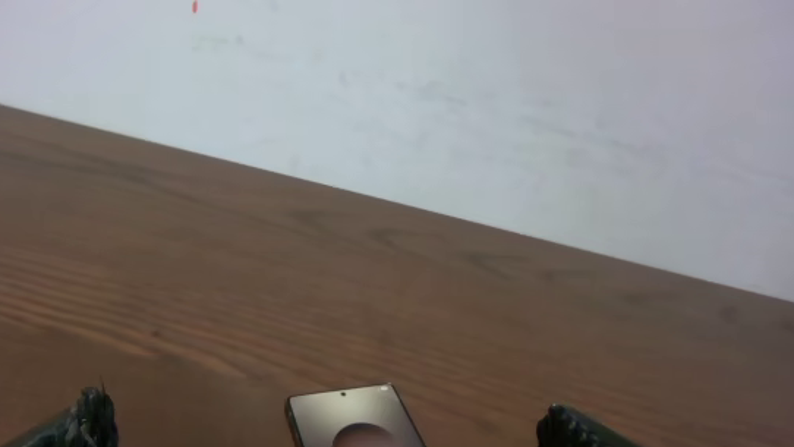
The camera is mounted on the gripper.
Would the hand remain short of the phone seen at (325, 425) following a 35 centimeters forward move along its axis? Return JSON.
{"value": false}
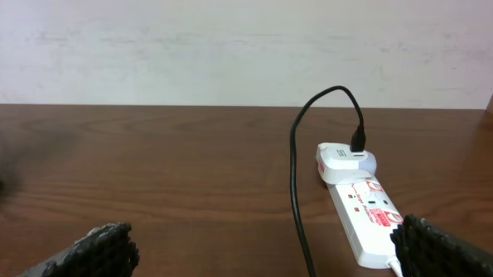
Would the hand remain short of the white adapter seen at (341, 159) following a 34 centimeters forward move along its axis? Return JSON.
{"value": false}
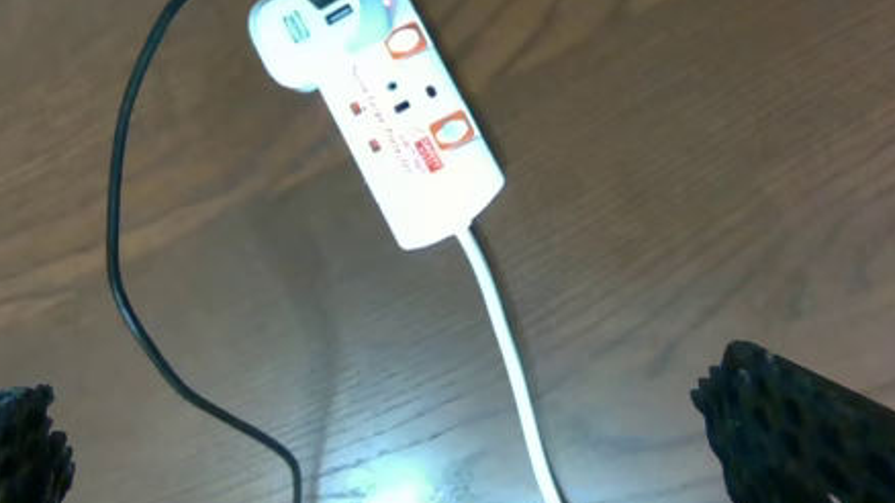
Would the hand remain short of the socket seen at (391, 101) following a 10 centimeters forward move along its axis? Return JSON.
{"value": true}
